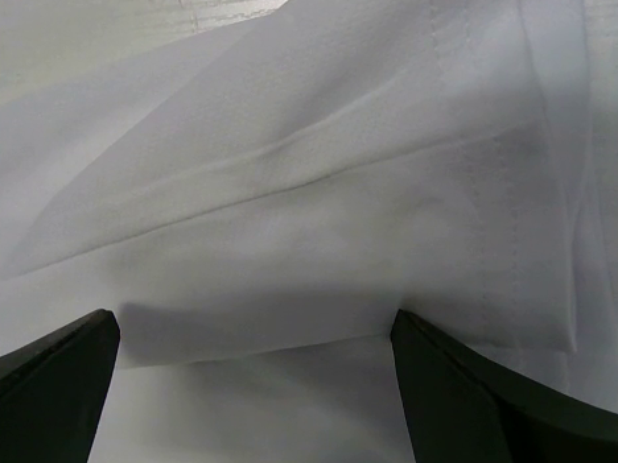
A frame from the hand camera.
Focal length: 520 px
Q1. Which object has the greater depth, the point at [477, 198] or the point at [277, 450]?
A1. The point at [277, 450].

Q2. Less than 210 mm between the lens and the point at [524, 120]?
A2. Yes.

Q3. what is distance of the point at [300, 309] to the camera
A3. Approximately 153 mm.

